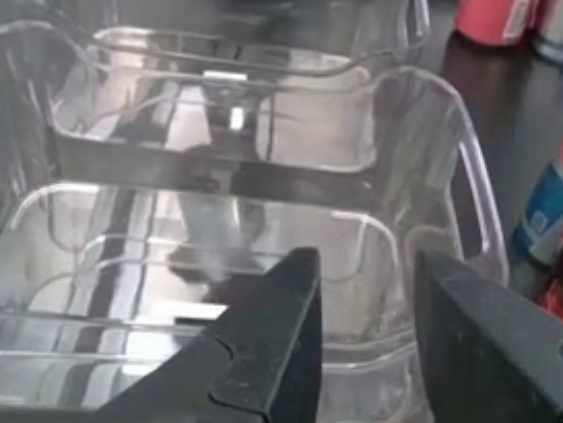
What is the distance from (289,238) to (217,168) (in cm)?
7.4

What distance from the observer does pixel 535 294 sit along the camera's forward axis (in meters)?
0.39

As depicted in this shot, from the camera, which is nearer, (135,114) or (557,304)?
(557,304)

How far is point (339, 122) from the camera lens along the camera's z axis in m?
0.48

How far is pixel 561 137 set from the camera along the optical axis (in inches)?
19.78

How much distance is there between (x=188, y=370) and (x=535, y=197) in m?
0.37

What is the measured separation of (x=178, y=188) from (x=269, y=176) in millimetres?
59

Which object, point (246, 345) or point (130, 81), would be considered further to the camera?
point (130, 81)

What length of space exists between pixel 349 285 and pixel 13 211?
7.71 inches

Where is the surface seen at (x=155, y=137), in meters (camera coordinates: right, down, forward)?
(-0.084, -0.051, 0.454)

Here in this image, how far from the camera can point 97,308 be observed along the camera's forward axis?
0.35m

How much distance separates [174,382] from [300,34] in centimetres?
53.4

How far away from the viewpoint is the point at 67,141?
1.414 feet

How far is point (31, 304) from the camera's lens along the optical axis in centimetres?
35.0

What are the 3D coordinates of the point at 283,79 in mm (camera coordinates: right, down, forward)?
(2, -103, 518)

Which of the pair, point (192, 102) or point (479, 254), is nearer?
point (479, 254)

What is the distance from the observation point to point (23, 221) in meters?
0.39

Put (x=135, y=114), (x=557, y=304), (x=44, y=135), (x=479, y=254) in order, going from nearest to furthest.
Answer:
1. (x=479, y=254)
2. (x=557, y=304)
3. (x=44, y=135)
4. (x=135, y=114)

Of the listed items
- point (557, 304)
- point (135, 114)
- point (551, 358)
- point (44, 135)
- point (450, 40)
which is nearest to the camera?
point (551, 358)

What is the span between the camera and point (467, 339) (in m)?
0.09

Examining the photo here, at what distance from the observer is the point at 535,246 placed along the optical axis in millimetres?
408

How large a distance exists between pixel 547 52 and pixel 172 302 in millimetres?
418

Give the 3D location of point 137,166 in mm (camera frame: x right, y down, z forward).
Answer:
(-91, -30, 433)
